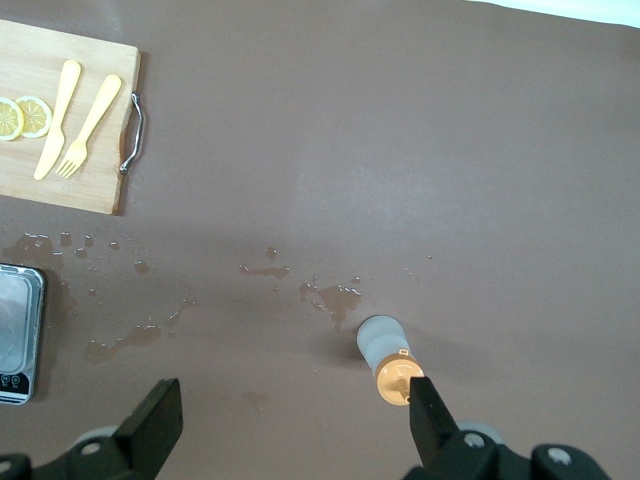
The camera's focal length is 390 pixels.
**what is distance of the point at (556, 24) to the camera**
approx. 54.9 centimetres

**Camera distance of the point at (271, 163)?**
approx. 56.2 centimetres

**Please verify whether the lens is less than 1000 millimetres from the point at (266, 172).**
yes

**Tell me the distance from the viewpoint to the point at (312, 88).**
approx. 55.5 centimetres

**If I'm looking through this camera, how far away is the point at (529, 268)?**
approx. 57.3 centimetres

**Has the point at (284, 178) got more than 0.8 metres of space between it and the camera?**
no

